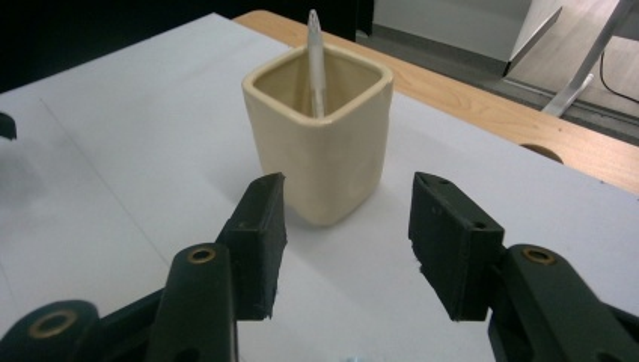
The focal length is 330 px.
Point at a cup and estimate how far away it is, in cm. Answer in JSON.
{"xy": [321, 131], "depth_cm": 18.3}
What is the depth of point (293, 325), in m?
0.212
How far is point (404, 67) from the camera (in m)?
0.456
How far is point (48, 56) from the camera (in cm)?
76.2
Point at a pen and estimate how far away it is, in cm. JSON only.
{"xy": [315, 62], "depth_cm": 23.6}
